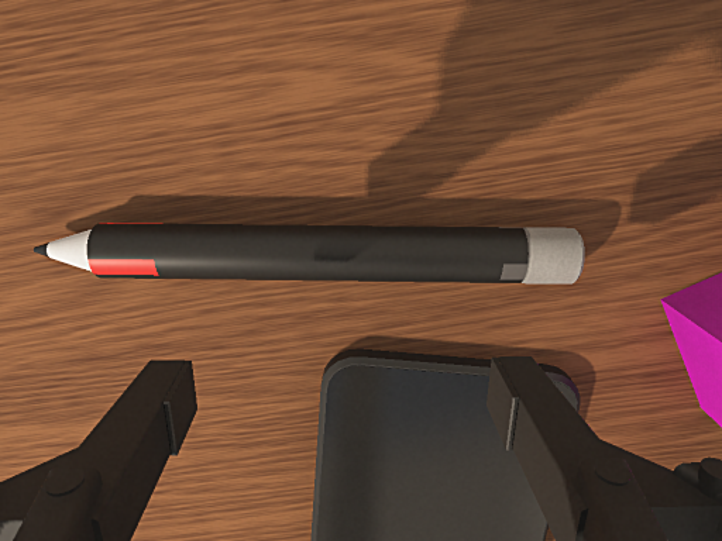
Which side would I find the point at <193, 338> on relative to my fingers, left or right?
left
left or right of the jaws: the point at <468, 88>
right
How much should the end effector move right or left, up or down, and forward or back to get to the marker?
left by 0.004 metres, up by 0.017 metres, forward by 0.033 metres
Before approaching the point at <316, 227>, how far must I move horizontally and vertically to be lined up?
left by 0.007 metres, up by 0.022 metres
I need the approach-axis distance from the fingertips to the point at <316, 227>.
about 0.039 metres
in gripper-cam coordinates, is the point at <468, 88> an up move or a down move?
up
